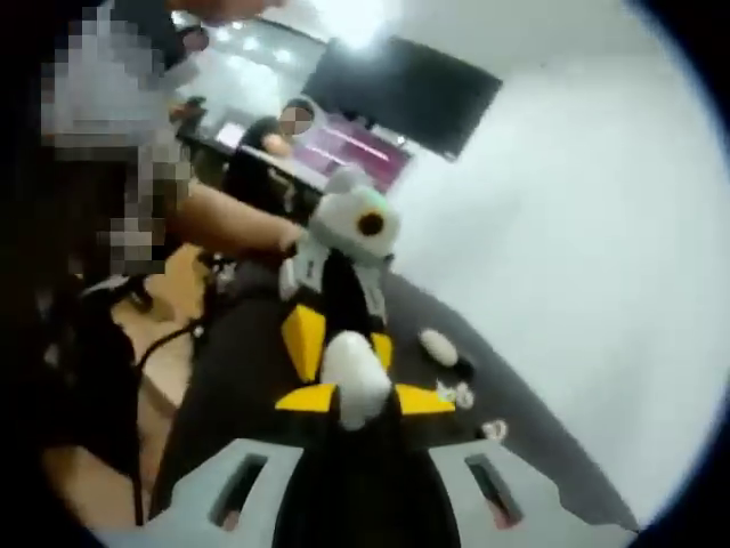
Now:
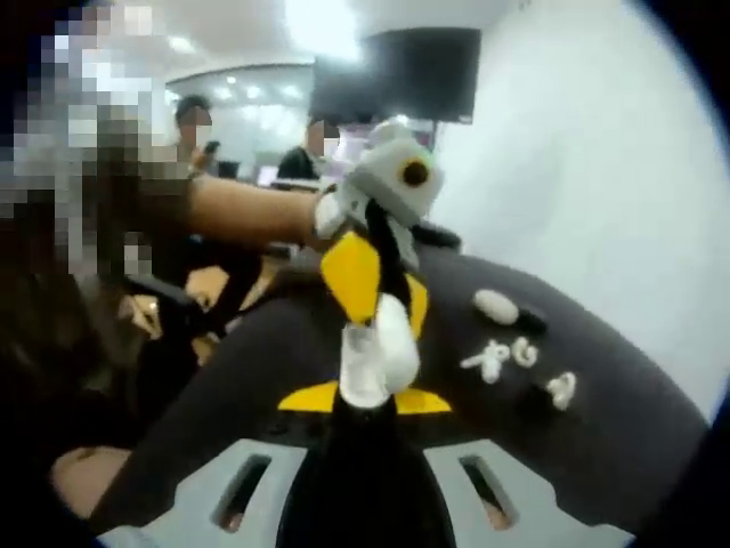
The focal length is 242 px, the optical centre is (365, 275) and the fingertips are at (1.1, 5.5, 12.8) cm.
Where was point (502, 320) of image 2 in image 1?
[444, 361]
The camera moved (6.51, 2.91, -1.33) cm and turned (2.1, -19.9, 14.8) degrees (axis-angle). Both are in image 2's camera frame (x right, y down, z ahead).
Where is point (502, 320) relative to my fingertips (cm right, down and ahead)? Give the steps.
In image 1: (444, 361)
Lens distortion: significant, but it mostly cancels in the depth
Corrected for the turn = (444, 361) rotated by (-2.1, 19.9, -14.8) degrees = (583, 351)
Parallax in x = 583 − 502 = 81 px
Pixels from centre = 583 − 365 = 218 px
Depth = (focal length × move right − pixels from centre × move ahead) / parallax = (242 × 6.51 − 218 × (-1.33)) / 81 = (1575.42 − (-289.94)) / 81 = 1865.36 / 81 = 23.0 cm
Right of the camera ≈ 14.8 cm
Down from the camera ≈ 4.9 cm
From the fingertips = (right, down, depth) − fingertips = (14.8, 4.9, 23.0) − (1.1, 5.5, 12.8) = (13.7, -0.6, 10.2) cm
Is that point where the fingertips would close? no
